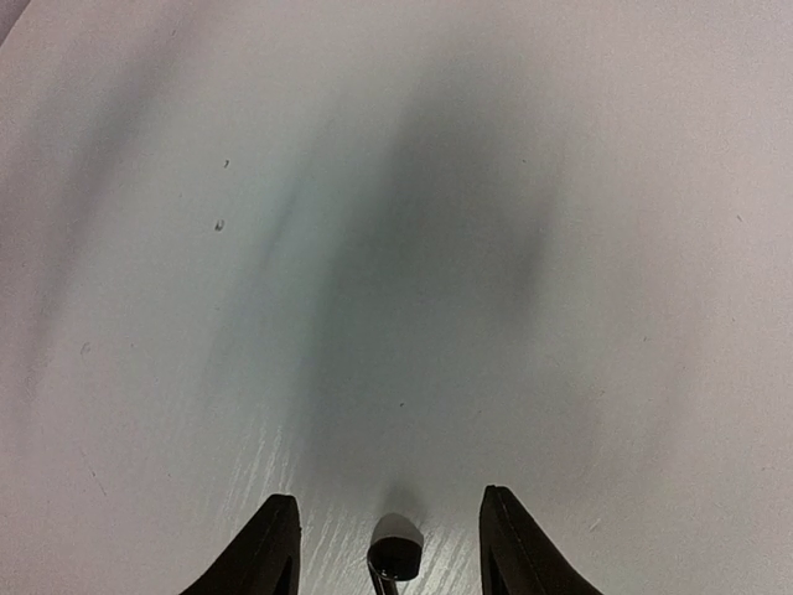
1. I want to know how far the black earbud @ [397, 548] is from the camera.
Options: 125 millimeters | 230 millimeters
125 millimeters
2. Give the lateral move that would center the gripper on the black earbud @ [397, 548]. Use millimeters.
Right: 4 millimeters
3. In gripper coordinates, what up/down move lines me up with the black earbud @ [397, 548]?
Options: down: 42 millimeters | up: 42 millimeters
down: 42 millimeters
